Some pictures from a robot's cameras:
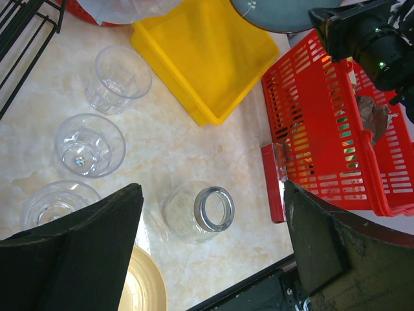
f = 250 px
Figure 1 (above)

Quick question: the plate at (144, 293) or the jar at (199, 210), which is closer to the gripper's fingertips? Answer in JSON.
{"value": "jar"}

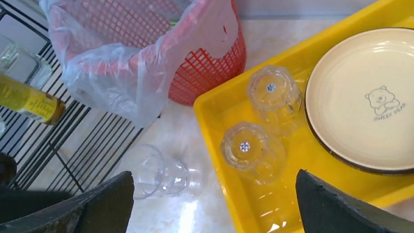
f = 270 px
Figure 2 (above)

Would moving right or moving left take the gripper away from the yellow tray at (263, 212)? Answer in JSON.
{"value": "left"}

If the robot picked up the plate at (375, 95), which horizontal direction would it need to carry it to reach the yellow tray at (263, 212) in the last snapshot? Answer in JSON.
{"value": "left"}

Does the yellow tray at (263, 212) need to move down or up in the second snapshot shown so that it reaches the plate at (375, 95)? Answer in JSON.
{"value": "up"}

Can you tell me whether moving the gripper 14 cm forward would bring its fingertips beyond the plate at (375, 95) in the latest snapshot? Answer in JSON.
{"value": false}

